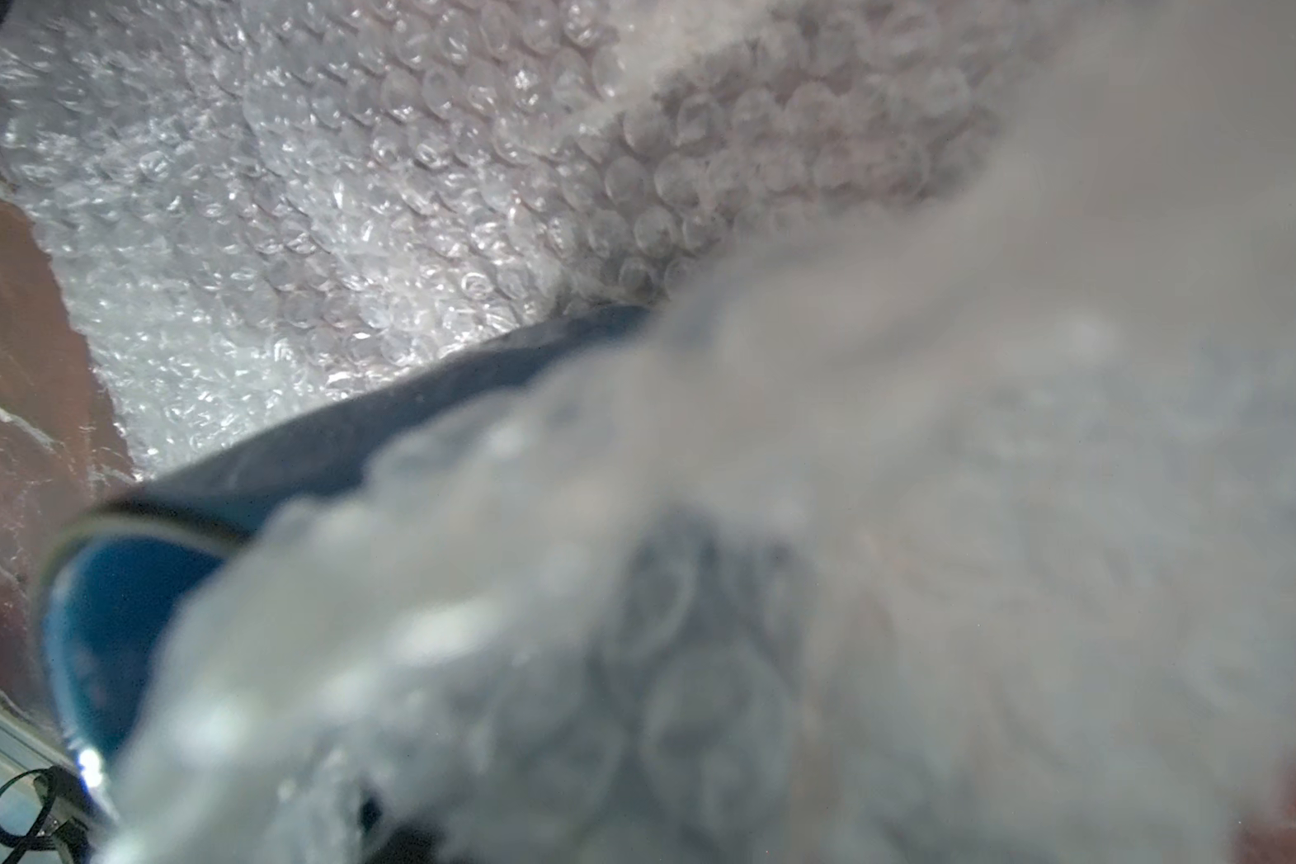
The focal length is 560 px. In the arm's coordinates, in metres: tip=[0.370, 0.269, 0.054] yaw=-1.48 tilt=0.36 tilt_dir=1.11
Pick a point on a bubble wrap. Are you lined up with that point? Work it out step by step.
Bubble wrap: pixel (346, 147)
Spot straight below the gripper: (756, 540)
Gap right in the image ≈ -0.106 m
Gap up in the image ≈ 0.084 m
Image right, in the arm's axes = (cos(yaw), sin(yaw)) = (cos(-1.48), sin(-1.48)) = (0.091, -0.996)
Image up, in the arm's axes = (-sin(yaw), cos(yaw)) = (0.996, 0.091)
Move = gap right × image right + gap up × image up = -0.106 × (0.091, -0.996) + 0.084 × (0.996, 0.091) = (0.074, 0.113) m
Target = tip + move = (0.370, 0.269) + (0.074, 0.113) = (0.444, 0.382) m
Distance to move = √(0.074² + 0.113²) = 0.135 m
Lined up (within 0.02 m)? 0.135 ≥ 0.02, so no
